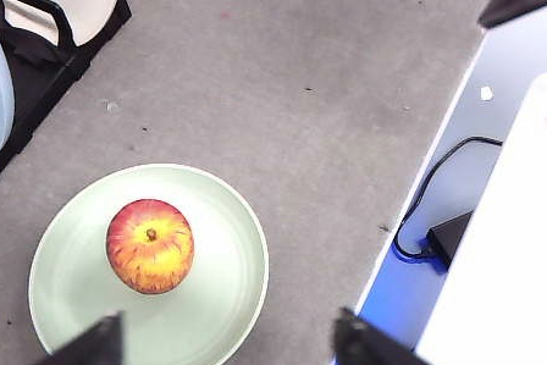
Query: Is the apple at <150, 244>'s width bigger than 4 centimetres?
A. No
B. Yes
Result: B
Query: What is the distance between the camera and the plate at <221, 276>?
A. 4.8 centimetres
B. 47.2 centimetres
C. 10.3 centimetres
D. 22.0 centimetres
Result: B
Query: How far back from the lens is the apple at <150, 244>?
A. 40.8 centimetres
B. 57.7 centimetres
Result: A
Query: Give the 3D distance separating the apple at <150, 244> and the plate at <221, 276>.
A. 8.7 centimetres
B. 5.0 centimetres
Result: A
